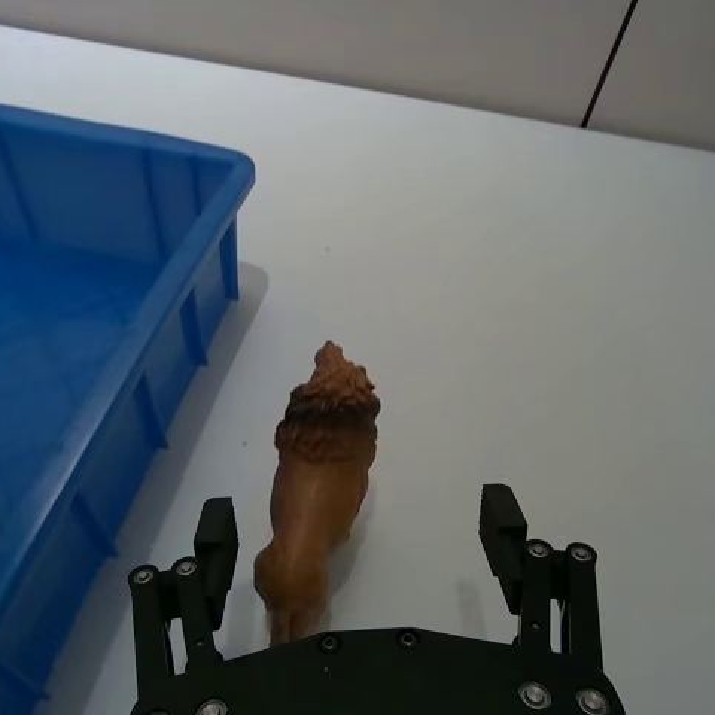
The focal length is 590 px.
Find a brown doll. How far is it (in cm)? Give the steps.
Location: (318, 484)
Edge pixels: (274, 488), (362, 502)
Size in pixels = sqrt((362 - 274)^2 + (502 - 488)^2) = 89 px
Real size: about 2.9 cm
Distance from the camera = focal length * real size / size in pixels = 590 * 2.9 / 89 = 19.2 cm
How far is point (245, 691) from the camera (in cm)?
10.3
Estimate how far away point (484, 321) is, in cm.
32.0
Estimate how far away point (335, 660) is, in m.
0.107
